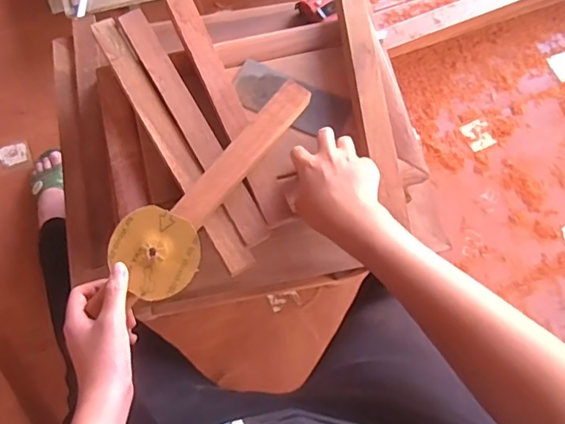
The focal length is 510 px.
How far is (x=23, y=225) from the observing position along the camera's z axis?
3.529 ft

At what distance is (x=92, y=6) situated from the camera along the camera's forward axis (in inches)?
44.50

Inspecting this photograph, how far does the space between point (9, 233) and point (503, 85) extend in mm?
1234

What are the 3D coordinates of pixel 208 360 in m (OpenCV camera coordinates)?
(-0.156, 0.301, 1.071)

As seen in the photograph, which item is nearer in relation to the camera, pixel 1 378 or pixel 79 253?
pixel 79 253

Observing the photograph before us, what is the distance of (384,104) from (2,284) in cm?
87.3

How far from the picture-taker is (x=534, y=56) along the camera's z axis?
1.38m

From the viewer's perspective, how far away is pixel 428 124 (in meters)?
1.28

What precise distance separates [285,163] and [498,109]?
909 millimetres

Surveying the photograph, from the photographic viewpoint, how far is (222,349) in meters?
1.09

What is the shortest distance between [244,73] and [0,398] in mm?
828

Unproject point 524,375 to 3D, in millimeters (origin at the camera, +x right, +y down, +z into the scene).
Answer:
(170, 115, 408)

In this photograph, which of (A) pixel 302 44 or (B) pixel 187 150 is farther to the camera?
(A) pixel 302 44

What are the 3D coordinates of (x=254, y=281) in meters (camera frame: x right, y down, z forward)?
(-0.036, 0.084, 0.641)

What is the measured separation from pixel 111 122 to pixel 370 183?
32.1 centimetres

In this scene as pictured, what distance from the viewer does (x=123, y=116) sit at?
2.018 ft

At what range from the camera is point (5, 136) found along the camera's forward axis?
1.15 meters

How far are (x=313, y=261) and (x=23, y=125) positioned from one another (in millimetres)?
889

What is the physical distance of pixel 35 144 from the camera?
1.16m

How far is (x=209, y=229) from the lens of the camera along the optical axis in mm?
565

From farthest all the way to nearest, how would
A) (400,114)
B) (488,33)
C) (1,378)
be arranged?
(488,33), (1,378), (400,114)

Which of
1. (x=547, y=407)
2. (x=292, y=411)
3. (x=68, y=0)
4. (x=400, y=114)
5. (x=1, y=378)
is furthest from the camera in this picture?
(x=68, y=0)

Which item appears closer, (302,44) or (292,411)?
(292,411)
